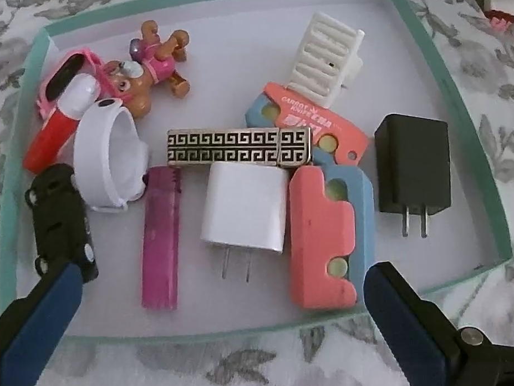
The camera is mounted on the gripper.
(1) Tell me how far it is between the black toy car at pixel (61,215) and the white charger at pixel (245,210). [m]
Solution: I'd say 0.102 m.
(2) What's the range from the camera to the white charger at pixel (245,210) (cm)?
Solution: 16.6 cm from the camera.
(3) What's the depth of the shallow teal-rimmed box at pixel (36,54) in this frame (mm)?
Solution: 235 mm from the camera.
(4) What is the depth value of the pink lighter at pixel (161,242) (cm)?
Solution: The depth is 18.2 cm.
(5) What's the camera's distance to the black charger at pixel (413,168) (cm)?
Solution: It's roughly 16.4 cm from the lens.
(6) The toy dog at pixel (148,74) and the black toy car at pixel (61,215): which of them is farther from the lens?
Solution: I think the toy dog.
